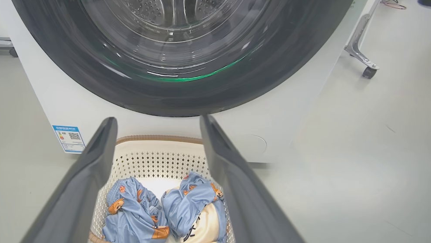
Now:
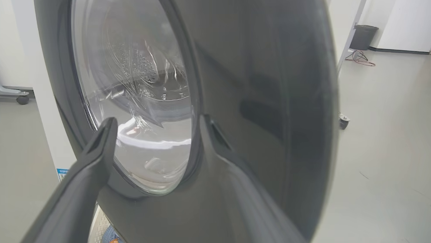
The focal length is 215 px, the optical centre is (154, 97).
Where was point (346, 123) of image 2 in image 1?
[373, 71]
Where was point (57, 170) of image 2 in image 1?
[53, 126]
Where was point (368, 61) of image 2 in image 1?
[398, 3]
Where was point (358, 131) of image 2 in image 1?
[384, 81]
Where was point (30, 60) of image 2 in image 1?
out of view
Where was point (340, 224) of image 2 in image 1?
[362, 179]
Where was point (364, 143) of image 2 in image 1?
[391, 94]
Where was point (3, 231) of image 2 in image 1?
[4, 189]
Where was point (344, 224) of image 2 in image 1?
[366, 179]
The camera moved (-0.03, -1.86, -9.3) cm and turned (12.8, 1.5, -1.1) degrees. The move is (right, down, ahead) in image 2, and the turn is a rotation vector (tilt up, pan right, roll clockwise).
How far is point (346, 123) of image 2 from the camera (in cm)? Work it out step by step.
Same point in image 1: (373, 71)
Lens distortion: too large to triangulate
Depth by eye ≈ 104.0 cm
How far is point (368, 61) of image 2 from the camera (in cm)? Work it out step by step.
Same point in image 1: (398, 3)
Lens distortion: too large to triangulate
Depth by eye ≈ 218.7 cm
